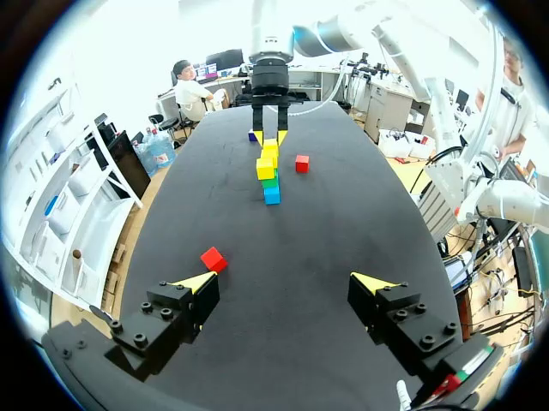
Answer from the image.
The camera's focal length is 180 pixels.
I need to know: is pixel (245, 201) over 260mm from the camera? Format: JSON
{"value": true}
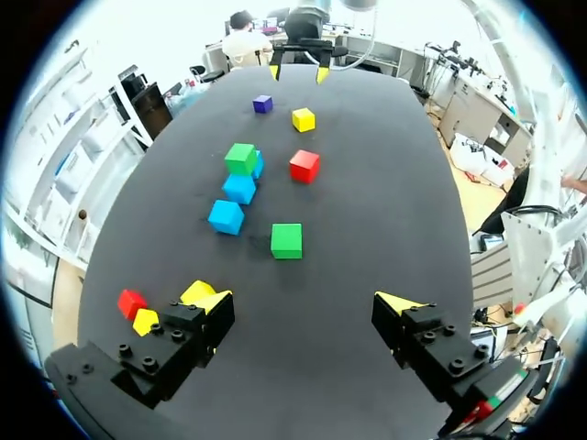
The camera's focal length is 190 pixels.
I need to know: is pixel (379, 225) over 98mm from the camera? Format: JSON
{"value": true}
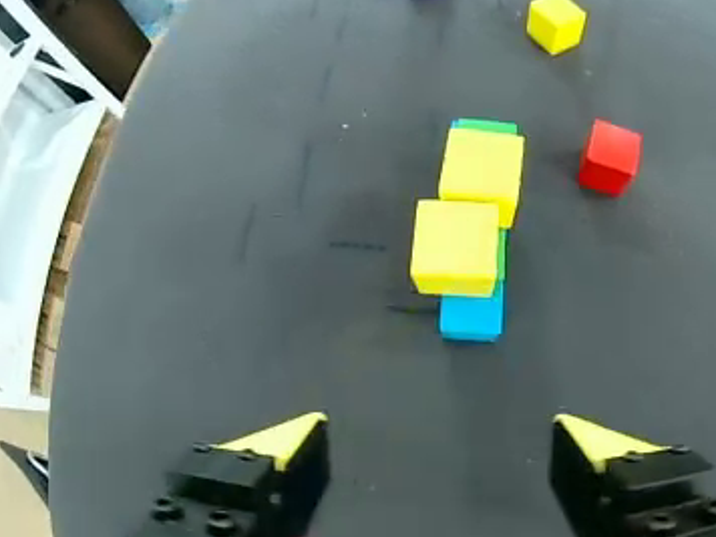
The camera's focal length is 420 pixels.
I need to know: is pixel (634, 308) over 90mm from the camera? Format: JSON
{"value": true}
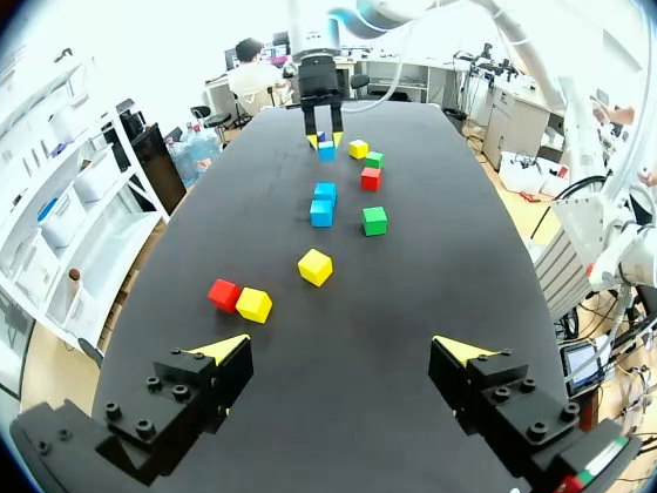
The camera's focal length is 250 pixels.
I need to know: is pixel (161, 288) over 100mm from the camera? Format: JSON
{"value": true}
